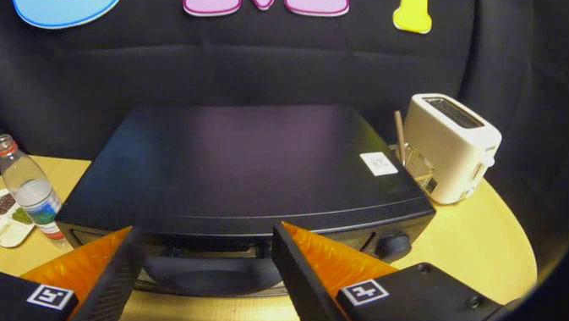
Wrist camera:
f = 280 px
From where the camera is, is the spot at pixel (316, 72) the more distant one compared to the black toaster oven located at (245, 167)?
Yep

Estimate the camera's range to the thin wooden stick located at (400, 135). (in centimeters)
~48.7 centimetres

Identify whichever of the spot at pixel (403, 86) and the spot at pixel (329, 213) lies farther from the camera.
The spot at pixel (403, 86)

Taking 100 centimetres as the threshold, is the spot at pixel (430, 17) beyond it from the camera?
Nope

